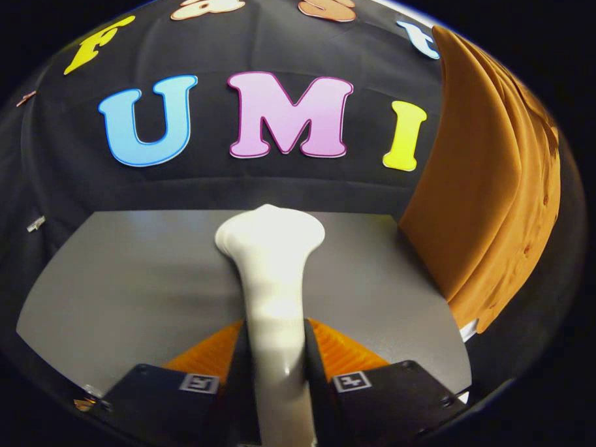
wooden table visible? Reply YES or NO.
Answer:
NO
Is there a grey table in this image? Reply YES or NO.
Answer:
YES
